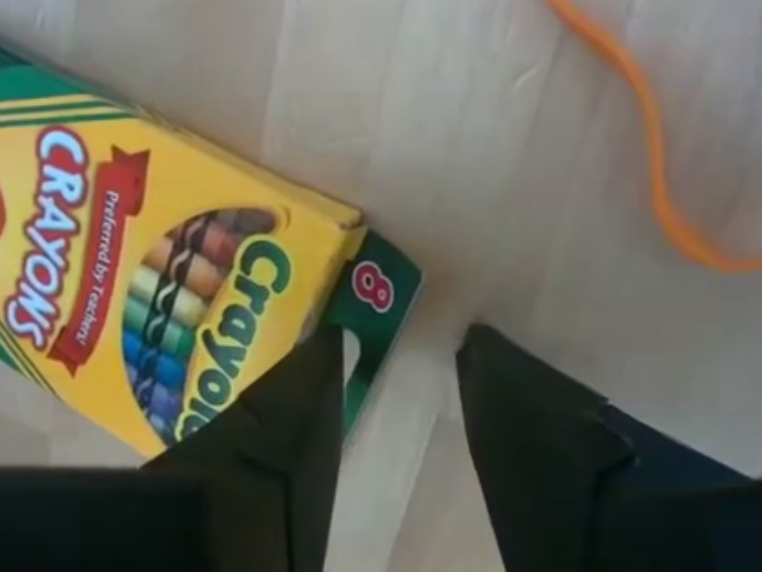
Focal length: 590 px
What planar move lines the claw up with the yellow-and-green crayon box near (123, 281), no forward motion in meters? Answer in a sentence.
Move 0.051 meters to the left and 0.013 meters up to align with the yellow-and-green crayon box near (123, 281).

